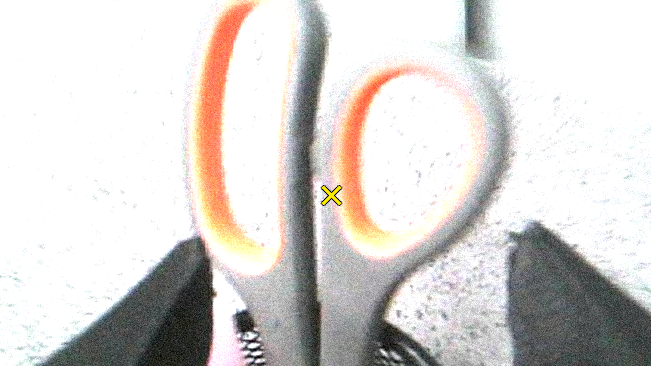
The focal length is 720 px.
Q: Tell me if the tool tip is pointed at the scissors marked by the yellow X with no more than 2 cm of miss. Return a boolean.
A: True
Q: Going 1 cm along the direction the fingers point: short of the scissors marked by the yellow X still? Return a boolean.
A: True
